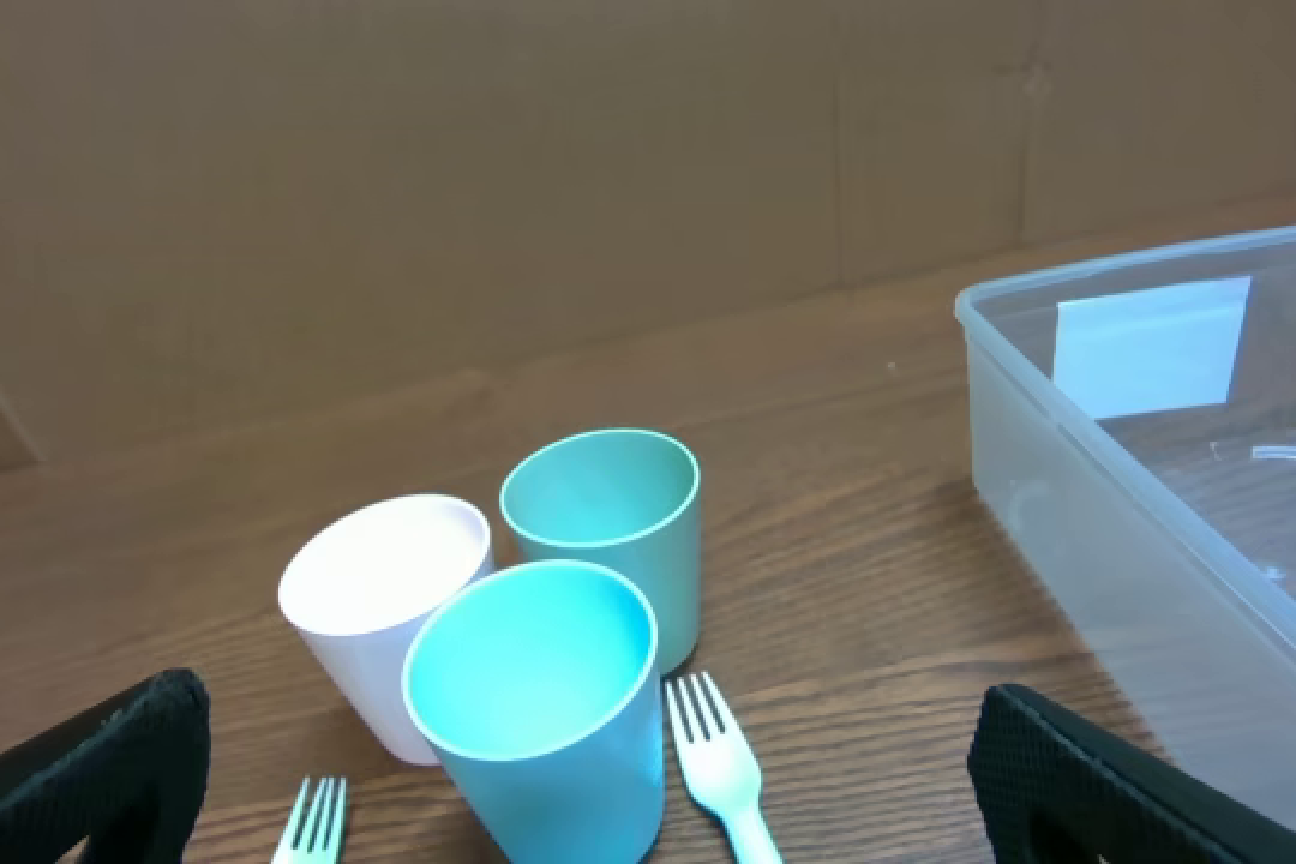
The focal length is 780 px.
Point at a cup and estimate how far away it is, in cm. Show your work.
Pixel: (385, 565)
Edge pixels: (349, 700), (410, 495)
Apparent size = sqrt((410 - 349)^2 + (700 - 495)^2) = 214 px
True size ≈ 7.7 cm
Depth = focal length * true size / apparent size = 780 * 7.7 / 214 = 28.1 cm
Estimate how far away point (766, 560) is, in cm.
36.2
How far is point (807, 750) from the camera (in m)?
0.274
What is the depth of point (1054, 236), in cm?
61.3
